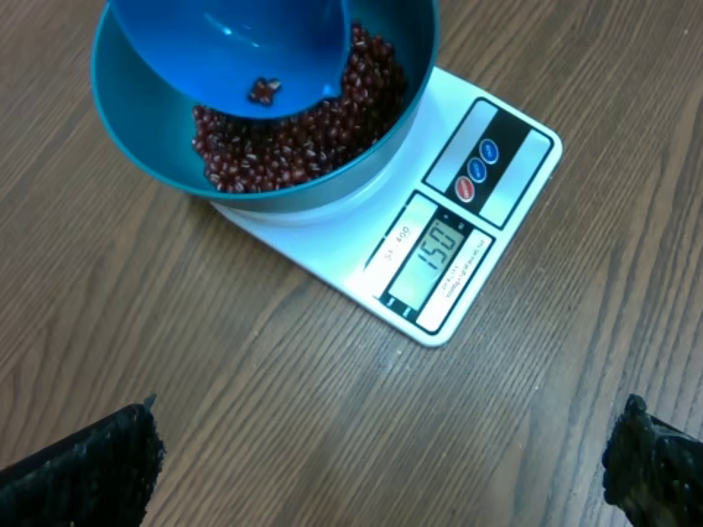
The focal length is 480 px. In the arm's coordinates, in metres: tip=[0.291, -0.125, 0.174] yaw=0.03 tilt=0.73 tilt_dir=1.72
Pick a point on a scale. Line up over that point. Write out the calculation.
Scale: at (402, 243)
Spot straight below the gripper: (423, 411)
Gap right in the image ≈ -0.011 m
Gap up in the image ≈ 0.093 m
Image right, in the arm's axes = (cos(yaw), sin(yaw)) = (cos(0.03), sin(0.03)) = (1.000, 0.030)
Image up, in the arm's axes = (-sin(yaw), cos(yaw)) = (-0.030, 1.000)
Move = gap right × image right + gap up × image up = -0.011 × (1.000, 0.030) + 0.093 × (-0.030, 1.000) = (-0.014, 0.093) m
Goal = tip + move = (0.291, -0.125) + (-0.014, 0.093) = (0.277, -0.032) m
Length of the move = √((-0.014)² + 0.093²) = 0.094 m
Lined up before the move (within 0.02 m)? 0.094 ≥ 0.02, so no
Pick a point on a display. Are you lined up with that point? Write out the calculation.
Display: at (438, 246)
Spot straight below the gripper: (423, 411)
Gap right in the image ≈ 0.010 m
Gap up in the image ≈ 0.092 m
Image right, in the arm's axes = (cos(yaw), sin(yaw)) = (cos(0.03), sin(0.03)) = (1.000, 0.030)
Image up, in the arm's axes = (-sin(yaw), cos(yaw)) = (-0.030, 1.000)
Move = gap right × image right + gap up × image up = 0.010 × (1.000, 0.030) + 0.092 × (-0.030, 1.000) = (0.007, 0.092) m
Goal = tip + move = (0.291, -0.125) + (0.007, 0.092) = (0.298, -0.033) m
Length of the move = √(0.007² + 0.092²) = 0.092 m
Lined up (within 0.02 m)? 0.092 ≥ 0.02, so no
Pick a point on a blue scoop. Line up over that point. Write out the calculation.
Blue scoop: at (217, 44)
Spot straight below the gripper: (423, 411)
Gap right in the image ≈ -0.098 m
Gap up in the image ≈ 0.176 m
Image right, in the arm's axes = (cos(yaw), sin(yaw)) = (cos(0.03), sin(0.03)) = (1.000, 0.030)
Image up, in the arm's axes = (-sin(yaw), cos(yaw)) = (-0.030, 1.000)
Move = gap right × image right + gap up × image up = -0.098 × (1.000, 0.030) + 0.176 × (-0.030, 1.000) = (-0.103, 0.173) m
Goal = tip + move = (0.291, -0.125) + (-0.103, 0.173) = (0.188, 0.048) m
Length of the move = √((-0.103)² + 0.173²) = 0.201 m
Lined up before the move (within 0.02 m)? 0.201 ≥ 0.02, so no
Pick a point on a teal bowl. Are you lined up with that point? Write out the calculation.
Teal bowl: at (145, 110)
Spot straight below the gripper: (423, 411)
Gap right in the image ≈ -0.142 m
Gap up in the image ≈ 0.151 m
Image right, in the arm's axes = (cos(yaw), sin(yaw)) = (cos(0.03), sin(0.03)) = (1.000, 0.030)
Image up, in the arm's axes = (-sin(yaw), cos(yaw)) = (-0.030, 1.000)
Move = gap right × image right + gap up × image up = -0.142 × (1.000, 0.030) + 0.151 × (-0.030, 1.000) = (-0.147, 0.147) m
Goal = tip + move = (0.291, -0.125) + (-0.147, 0.147) = (0.144, 0.022) m
Length of the move = √((-0.147)² + 0.147²) = 0.208 m
Lined up (within 0.02 m)? 0.208 ≥ 0.02, so no
